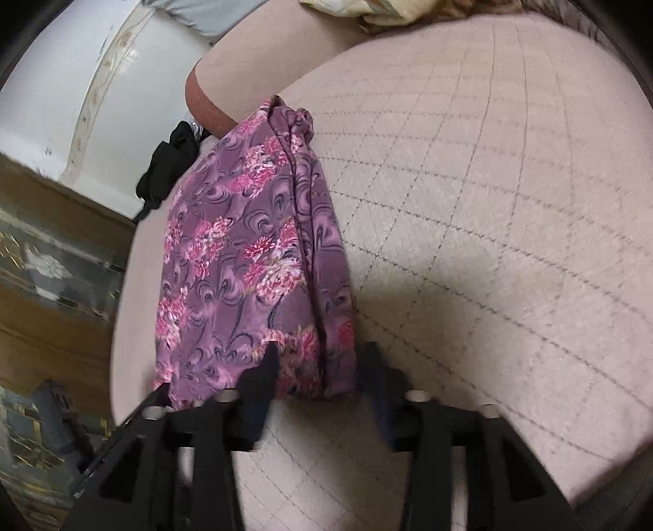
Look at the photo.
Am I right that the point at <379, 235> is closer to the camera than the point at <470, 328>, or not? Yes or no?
No
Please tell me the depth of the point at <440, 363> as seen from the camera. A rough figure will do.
Around 4 inches
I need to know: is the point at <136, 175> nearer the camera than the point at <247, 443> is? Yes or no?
No
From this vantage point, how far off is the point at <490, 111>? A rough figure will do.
Around 5 inches
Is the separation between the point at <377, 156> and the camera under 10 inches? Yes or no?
Yes
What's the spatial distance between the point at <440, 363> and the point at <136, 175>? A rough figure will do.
Around 52 inches
